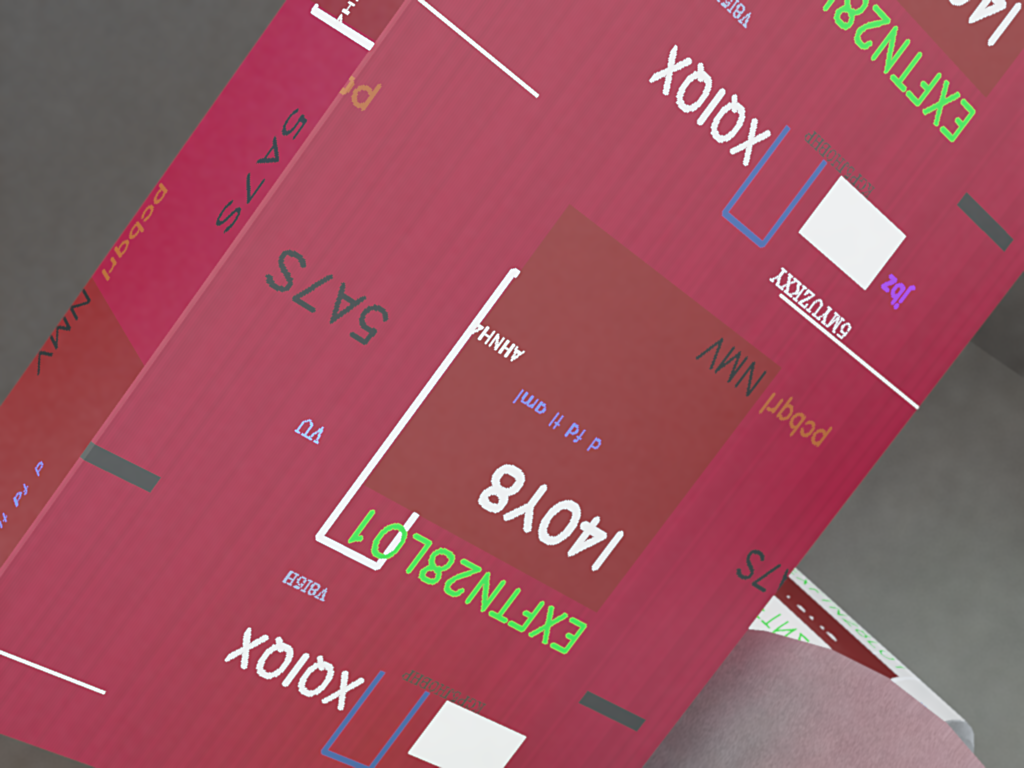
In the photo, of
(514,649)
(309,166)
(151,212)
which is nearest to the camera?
(309,166)

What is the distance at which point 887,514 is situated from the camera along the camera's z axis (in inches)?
26.90

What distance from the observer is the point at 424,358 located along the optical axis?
351mm

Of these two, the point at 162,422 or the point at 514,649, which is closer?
the point at 162,422

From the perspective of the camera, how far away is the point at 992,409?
0.711m

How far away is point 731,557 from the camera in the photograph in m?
0.419

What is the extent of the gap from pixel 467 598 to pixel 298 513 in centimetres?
5.5

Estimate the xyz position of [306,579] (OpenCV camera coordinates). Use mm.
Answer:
(-49, 46, 362)

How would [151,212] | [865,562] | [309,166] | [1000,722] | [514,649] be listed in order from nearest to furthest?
[309,166]
[151,212]
[514,649]
[1000,722]
[865,562]

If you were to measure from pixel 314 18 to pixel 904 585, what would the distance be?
41.5 cm

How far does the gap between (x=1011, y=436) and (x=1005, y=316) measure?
55 mm

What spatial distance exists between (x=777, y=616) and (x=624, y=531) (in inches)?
7.68

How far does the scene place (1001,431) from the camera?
70.1 cm

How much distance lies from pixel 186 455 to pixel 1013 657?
0.412 meters

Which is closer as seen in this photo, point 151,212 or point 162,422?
point 162,422

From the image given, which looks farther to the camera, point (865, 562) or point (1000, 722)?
point (865, 562)

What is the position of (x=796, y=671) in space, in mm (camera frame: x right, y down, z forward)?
(83, 84, 447)

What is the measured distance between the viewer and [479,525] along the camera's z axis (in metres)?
0.377

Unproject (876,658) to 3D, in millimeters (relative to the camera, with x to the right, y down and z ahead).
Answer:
(134, 101, 563)

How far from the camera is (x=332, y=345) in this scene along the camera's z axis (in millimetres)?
339

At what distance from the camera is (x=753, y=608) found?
0.431m

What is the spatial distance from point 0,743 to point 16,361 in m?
0.452

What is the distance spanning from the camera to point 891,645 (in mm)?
640
